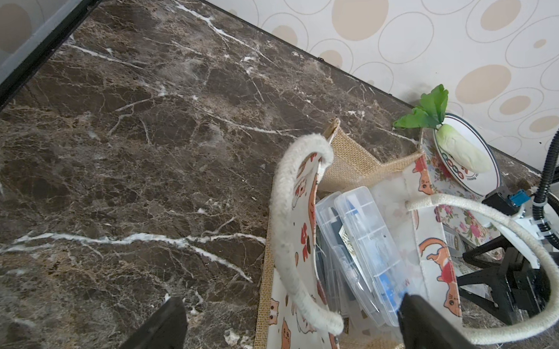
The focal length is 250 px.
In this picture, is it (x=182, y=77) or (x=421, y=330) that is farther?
(x=182, y=77)

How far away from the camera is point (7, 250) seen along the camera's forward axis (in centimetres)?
24.5

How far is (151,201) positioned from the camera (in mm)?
302

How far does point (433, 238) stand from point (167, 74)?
39.8cm

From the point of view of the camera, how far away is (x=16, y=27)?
1.131 ft

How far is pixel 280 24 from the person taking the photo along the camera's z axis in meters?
0.511

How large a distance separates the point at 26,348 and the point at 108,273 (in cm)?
7.1

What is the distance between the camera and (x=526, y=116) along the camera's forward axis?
1.948ft

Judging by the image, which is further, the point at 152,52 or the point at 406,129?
the point at 406,129

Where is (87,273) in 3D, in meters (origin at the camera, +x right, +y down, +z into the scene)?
(-0.186, 0.090, 0.257)

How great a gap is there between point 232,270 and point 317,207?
12.4cm

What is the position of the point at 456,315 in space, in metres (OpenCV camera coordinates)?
(0.159, 0.118, 0.222)

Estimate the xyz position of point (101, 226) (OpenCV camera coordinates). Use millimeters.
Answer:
(-186, 51, 276)

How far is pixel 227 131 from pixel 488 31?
0.525 m

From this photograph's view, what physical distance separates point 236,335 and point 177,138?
0.236m

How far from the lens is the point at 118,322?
251mm

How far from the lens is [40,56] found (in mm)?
370

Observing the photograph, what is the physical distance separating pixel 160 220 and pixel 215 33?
0.319m

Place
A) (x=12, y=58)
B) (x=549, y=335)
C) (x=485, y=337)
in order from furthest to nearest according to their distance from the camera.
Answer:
(x=549, y=335), (x=12, y=58), (x=485, y=337)

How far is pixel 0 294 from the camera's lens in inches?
9.13

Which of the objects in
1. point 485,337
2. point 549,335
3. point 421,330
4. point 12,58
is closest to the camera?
point 421,330

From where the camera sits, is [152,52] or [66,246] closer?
[66,246]

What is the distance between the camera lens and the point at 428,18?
0.457 metres
